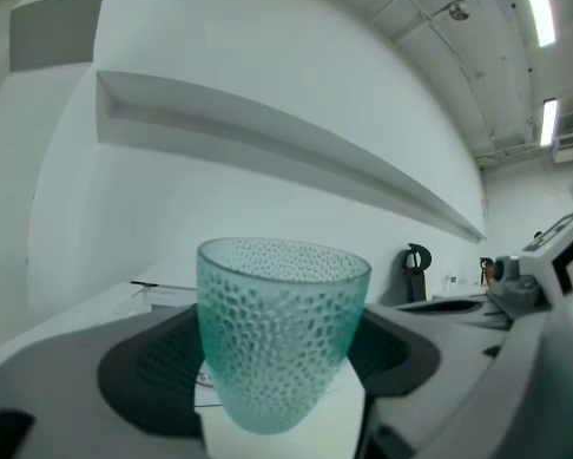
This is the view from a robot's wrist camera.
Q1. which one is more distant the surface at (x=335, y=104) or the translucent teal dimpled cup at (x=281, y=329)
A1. The surface at (x=335, y=104), by depth.

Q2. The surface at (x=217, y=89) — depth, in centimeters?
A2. Roughly 36.4 centimeters from the viewpoint.

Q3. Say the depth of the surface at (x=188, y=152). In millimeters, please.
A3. That's 469 millimeters.

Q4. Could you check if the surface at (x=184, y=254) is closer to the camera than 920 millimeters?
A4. Yes.

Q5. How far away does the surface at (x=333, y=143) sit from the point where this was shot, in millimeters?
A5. About 597 millimeters.

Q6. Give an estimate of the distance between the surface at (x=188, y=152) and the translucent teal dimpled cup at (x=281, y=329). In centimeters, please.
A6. Approximately 57.6 centimeters.

